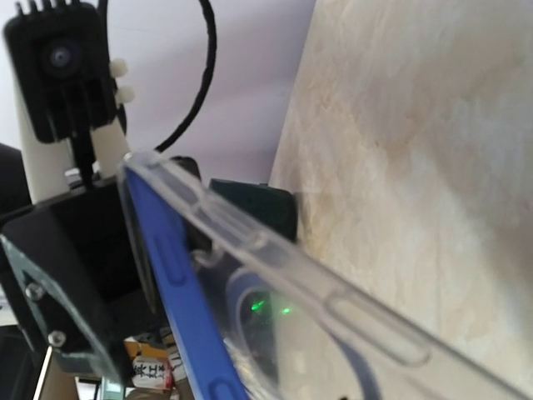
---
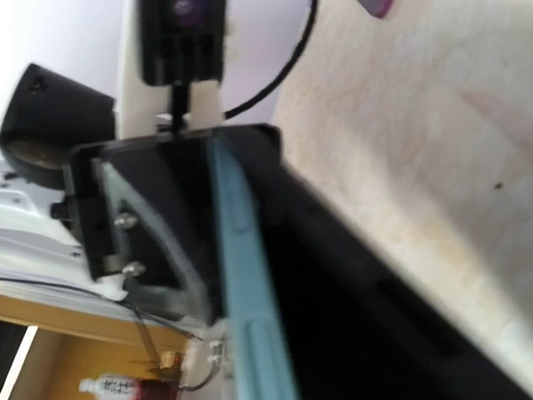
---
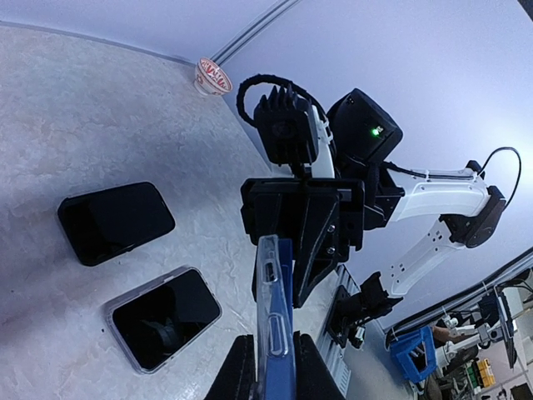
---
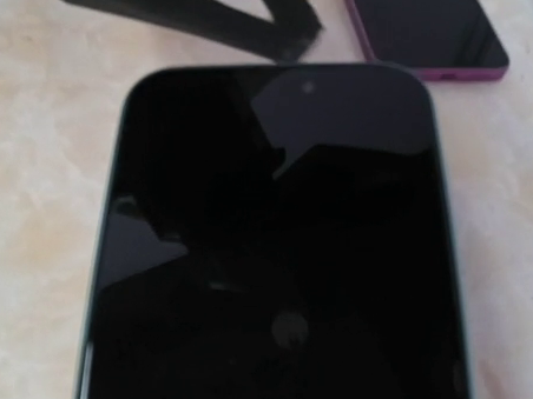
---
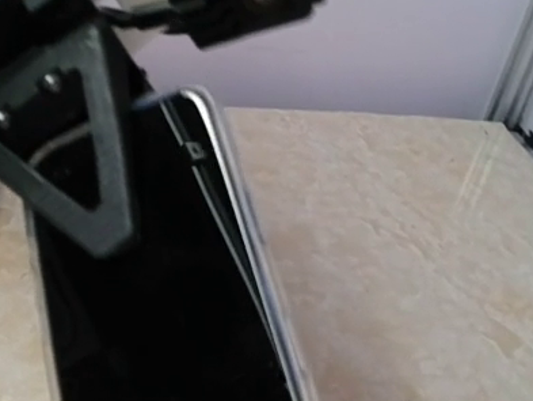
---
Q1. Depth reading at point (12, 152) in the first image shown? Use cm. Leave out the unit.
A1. 22.4

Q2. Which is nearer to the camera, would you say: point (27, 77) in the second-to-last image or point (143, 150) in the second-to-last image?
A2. point (143, 150) in the second-to-last image

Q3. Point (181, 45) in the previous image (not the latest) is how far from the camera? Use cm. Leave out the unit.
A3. 26.7

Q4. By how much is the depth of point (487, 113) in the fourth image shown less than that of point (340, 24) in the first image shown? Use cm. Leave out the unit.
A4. 8.1

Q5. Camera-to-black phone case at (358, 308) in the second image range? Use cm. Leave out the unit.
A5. 6.9

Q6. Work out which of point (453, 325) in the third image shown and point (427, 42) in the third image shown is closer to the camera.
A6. point (427, 42) in the third image shown

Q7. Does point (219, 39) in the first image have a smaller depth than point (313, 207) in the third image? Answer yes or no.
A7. No.

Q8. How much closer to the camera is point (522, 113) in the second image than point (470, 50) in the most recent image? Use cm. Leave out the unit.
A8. 66.0

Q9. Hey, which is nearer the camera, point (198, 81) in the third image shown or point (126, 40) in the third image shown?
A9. point (126, 40) in the third image shown

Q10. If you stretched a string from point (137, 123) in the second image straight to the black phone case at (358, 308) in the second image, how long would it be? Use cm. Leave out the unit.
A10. 15.0

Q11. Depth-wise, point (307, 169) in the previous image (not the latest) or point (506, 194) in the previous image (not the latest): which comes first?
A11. point (307, 169) in the previous image (not the latest)

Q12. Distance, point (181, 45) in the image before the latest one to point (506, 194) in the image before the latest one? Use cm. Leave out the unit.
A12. 15.5

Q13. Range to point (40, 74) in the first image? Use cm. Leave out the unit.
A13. 13.7

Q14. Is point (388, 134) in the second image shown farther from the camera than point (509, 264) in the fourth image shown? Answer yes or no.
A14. Yes.

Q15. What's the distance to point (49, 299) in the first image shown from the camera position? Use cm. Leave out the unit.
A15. 14.7

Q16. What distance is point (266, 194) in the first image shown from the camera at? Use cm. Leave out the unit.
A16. 41.5

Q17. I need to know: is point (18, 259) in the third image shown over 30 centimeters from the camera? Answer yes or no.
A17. No.

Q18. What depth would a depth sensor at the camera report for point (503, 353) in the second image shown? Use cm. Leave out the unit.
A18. 13.3

